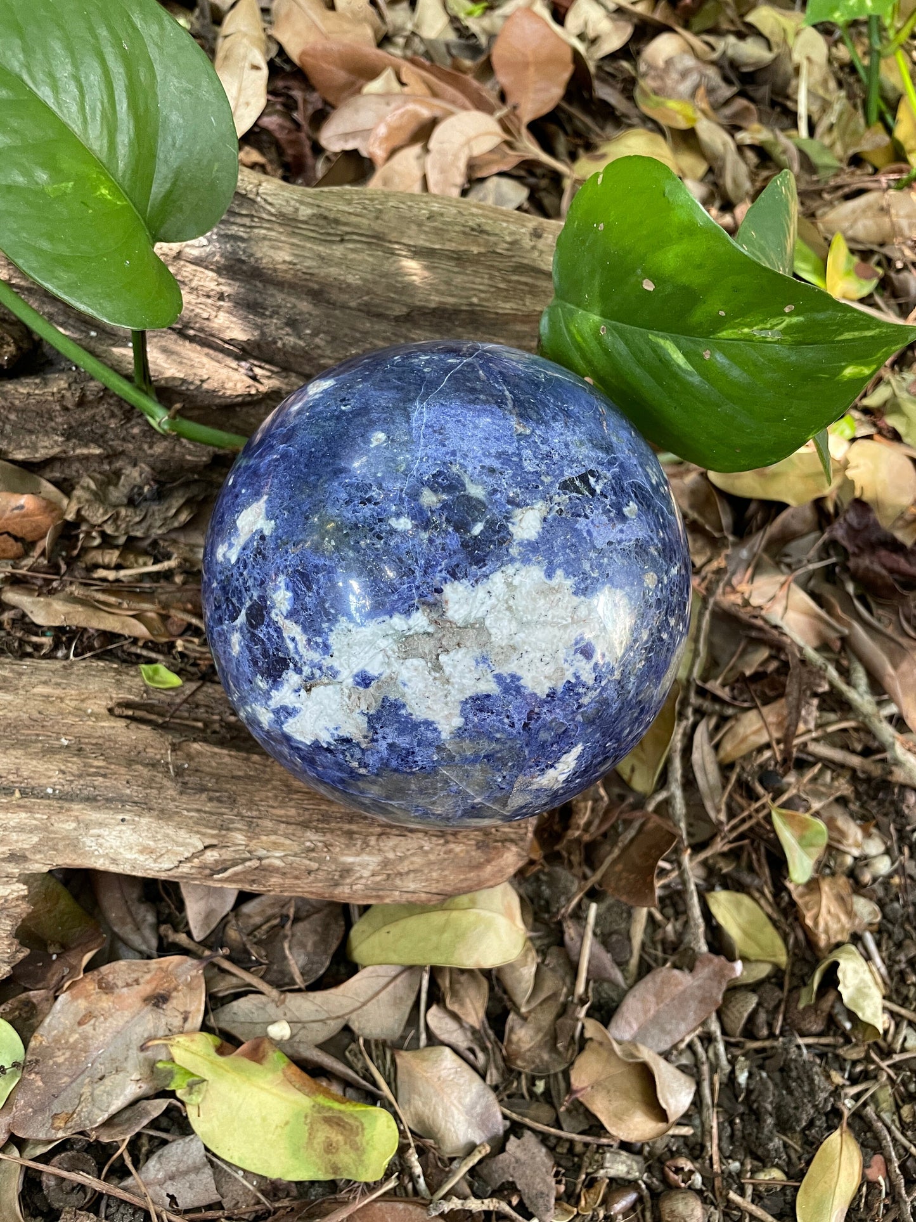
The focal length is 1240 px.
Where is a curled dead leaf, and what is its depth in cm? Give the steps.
Location: (672, 1002)
Opposite edges: (612, 1037), (740, 963)
Size in the image = √((740 - 612)² + (1037 - 963)²) = 148 px
True size ≈ 4.6 cm
Depth = focal length · true size / size in the image = 1240 · 4.6 / 148 = 38.5 cm
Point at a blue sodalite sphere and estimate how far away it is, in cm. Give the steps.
Location: (446, 583)
Opposite edges: (226, 484), (669, 682)
Size in the image = √((669 - 226)² + (682 - 484)²) = 485 px
True size ≈ 12.0 cm
Depth = focal length · true size / size in the image = 1240 · 12.0 / 485 = 30.7 cm
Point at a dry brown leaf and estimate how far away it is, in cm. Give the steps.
Location: (329, 1011)
Opposite edges: (221, 1028), (414, 996)
Size in the image = √((414 - 221)² + (1028 - 996)²) = 196 px
True size ≈ 5.9 cm
Depth = focal length · true size / size in the image = 1240 · 5.9 / 196 = 37.3 cm
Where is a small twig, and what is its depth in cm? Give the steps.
Location: (403, 1123)
Opposite edges: (361, 1035), (429, 1198)
Size in the image = √((429 - 361)² + (1198 - 1035)²) = 177 px
True size ≈ 5.1 cm
Depth = focal length · true size / size in the image = 1240 · 5.1 / 177 = 35.7 cm
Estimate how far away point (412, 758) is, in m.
0.306
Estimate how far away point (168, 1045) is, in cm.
35.6
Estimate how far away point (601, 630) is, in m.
0.306
